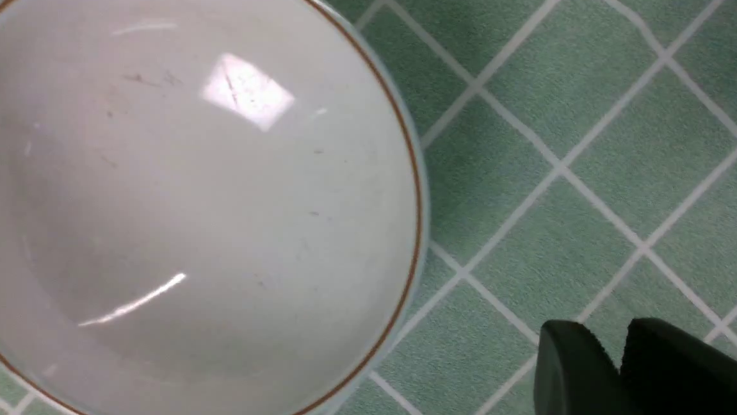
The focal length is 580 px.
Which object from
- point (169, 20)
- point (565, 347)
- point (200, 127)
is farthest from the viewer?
point (200, 127)

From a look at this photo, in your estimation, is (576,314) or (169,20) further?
(576,314)

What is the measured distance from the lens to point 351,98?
0.17 meters

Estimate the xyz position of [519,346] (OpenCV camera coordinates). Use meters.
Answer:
(0.052, 0.048, 0.197)

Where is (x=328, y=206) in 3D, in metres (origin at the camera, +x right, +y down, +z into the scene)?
(-0.013, 0.000, 0.190)

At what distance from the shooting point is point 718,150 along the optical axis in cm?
18.9

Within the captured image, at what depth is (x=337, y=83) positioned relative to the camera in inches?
6.75

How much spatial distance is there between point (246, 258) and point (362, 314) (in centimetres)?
4.3

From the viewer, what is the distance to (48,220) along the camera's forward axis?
0.19 m

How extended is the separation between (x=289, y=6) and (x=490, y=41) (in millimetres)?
70

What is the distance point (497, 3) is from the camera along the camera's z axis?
0.18 m

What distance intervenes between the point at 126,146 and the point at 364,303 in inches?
3.54

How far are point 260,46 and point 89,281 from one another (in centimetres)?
9.5

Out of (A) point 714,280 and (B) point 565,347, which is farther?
(A) point 714,280

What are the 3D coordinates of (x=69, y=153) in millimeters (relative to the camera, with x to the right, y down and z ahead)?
(-91, -17, 180)

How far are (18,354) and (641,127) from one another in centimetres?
19.7

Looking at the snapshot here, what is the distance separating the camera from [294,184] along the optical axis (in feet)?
0.62

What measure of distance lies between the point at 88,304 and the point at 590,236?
0.547 ft

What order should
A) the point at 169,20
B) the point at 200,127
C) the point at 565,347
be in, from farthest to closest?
the point at 200,127
the point at 169,20
the point at 565,347

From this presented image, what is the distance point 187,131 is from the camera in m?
0.18

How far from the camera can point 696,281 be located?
0.20m

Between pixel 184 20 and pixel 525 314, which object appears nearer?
pixel 184 20

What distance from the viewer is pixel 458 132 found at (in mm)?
188
